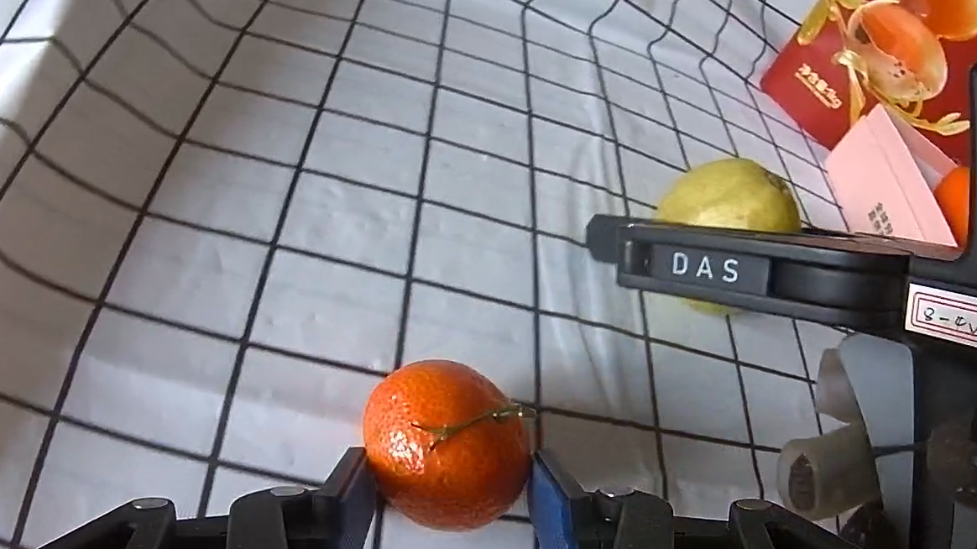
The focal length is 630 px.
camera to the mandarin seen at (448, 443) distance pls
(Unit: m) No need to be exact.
~0.13 metres
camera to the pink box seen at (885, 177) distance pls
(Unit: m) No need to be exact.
~0.33 metres
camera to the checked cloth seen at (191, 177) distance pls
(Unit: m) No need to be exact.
~0.21 metres
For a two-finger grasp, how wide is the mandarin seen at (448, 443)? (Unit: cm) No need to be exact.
~4 centimetres
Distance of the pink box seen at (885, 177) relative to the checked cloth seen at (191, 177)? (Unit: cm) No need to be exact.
~40 centimetres
